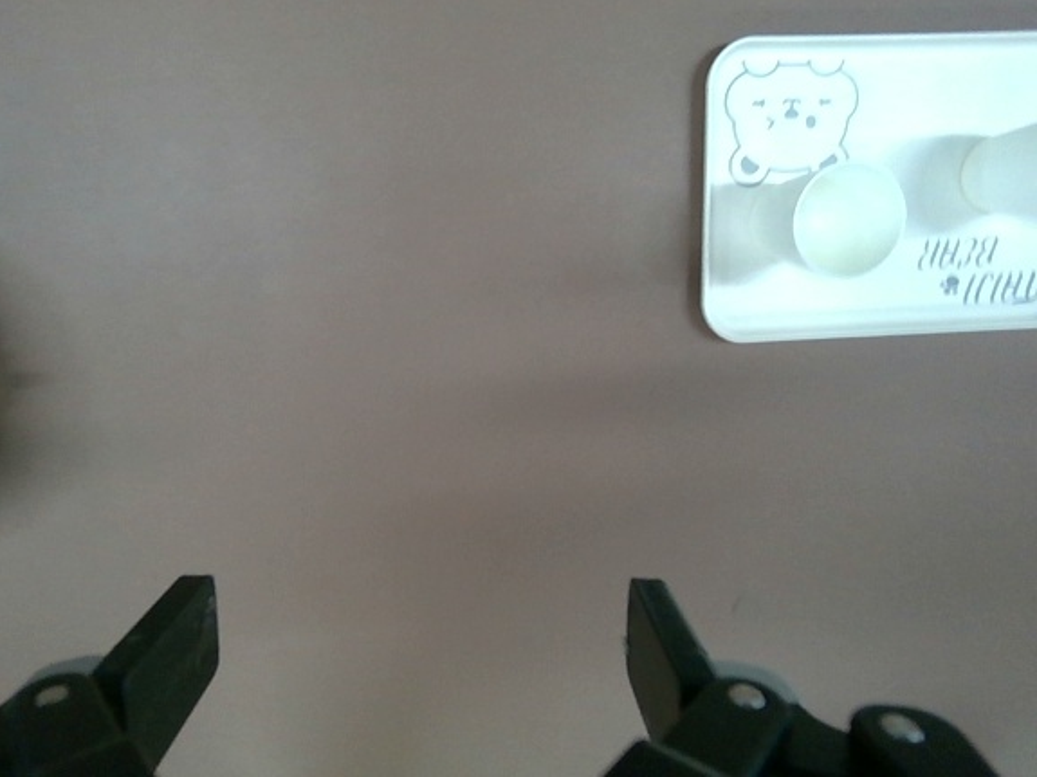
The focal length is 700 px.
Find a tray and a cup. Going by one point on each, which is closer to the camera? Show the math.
Tray: pixel (918, 114), depth ≈ 52.7 cm
Cup: pixel (834, 222), depth ≈ 47.5 cm
Comparison: 47.5 < 52.7
Closer to the camera: cup
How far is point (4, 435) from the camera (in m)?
0.517
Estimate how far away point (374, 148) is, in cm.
50.1
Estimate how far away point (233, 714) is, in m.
0.571
